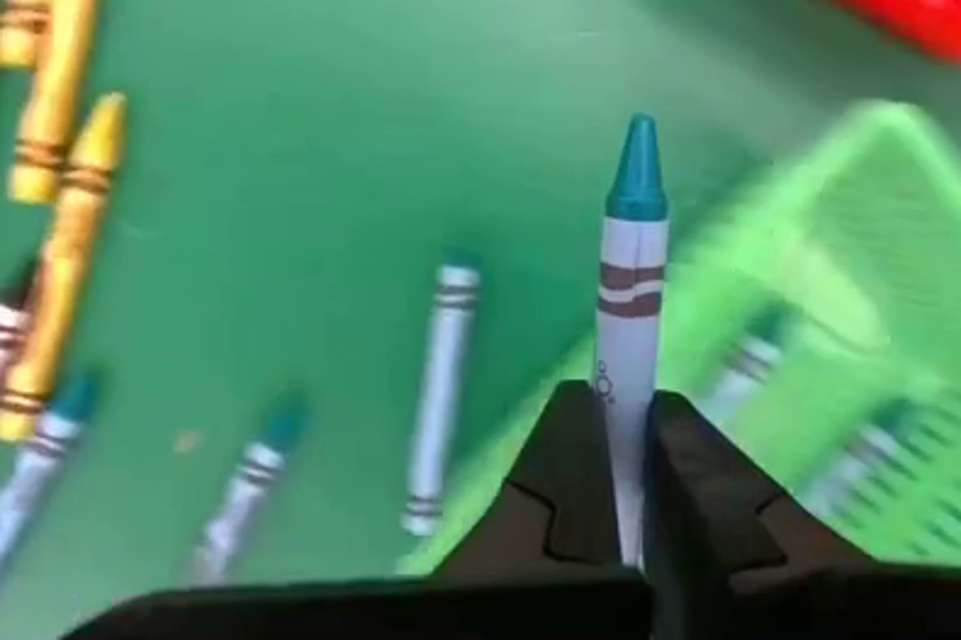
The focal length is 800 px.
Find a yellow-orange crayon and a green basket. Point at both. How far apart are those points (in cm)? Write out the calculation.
Yellow-orange crayon: pixel (98, 147), depth ≈ 19.1 cm
Green basket: pixel (867, 234), depth ≈ 21.2 cm
Gap in the image plane ≈ 19.5 cm
Depth gap = 21.2 - 19.1 = 2.1 cm
Total distance = √(gap in the image plane² + depth gap²) = √(19.5² + 2.1²) = 19.6 cm
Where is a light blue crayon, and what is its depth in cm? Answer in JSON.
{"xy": [62, 424], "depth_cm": 20.3}
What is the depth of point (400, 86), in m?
0.201
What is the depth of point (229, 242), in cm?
20.2
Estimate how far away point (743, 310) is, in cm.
22.2
